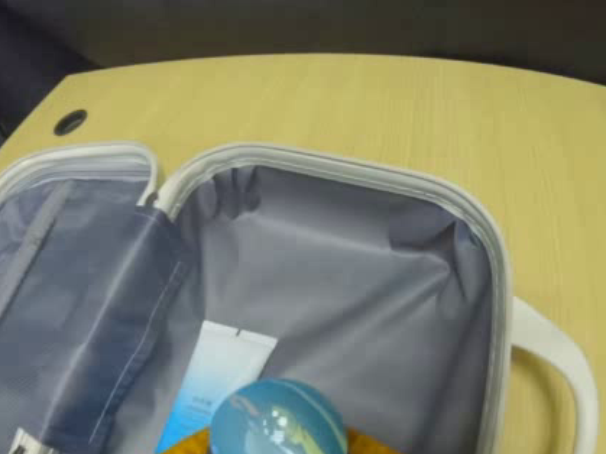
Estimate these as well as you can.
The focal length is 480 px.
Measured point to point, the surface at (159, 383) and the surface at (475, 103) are 391 mm apart.
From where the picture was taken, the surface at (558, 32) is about 431 mm away.
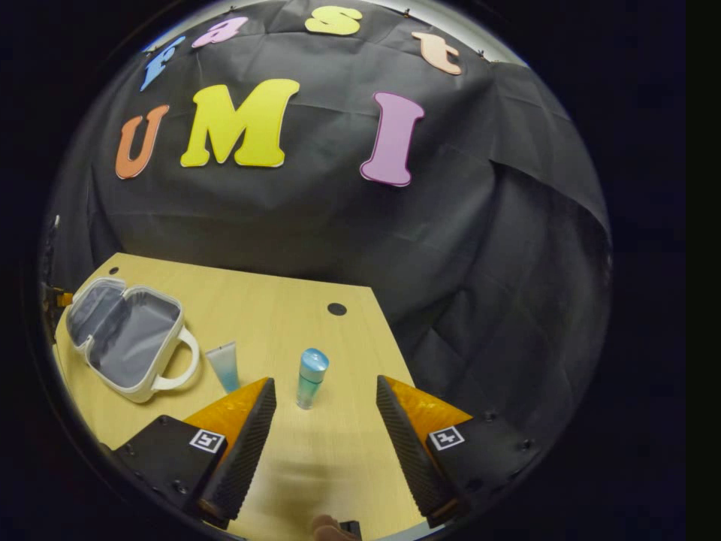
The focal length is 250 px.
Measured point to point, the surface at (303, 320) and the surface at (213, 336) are 221 mm apart.
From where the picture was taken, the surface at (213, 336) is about 432 mm away.
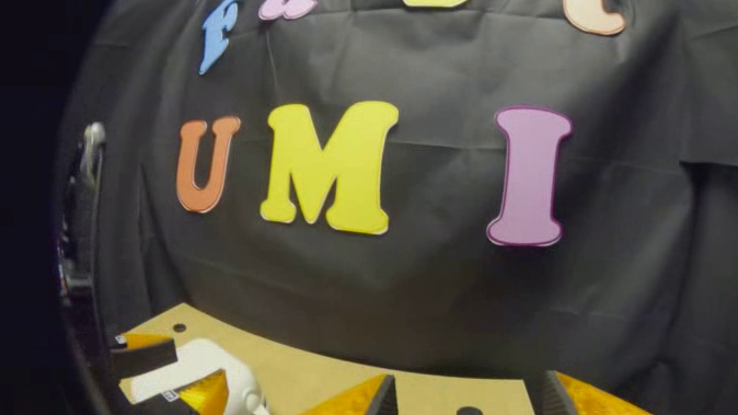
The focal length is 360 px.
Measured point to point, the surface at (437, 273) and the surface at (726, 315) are 653 mm apart.
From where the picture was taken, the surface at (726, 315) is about 432 mm away.
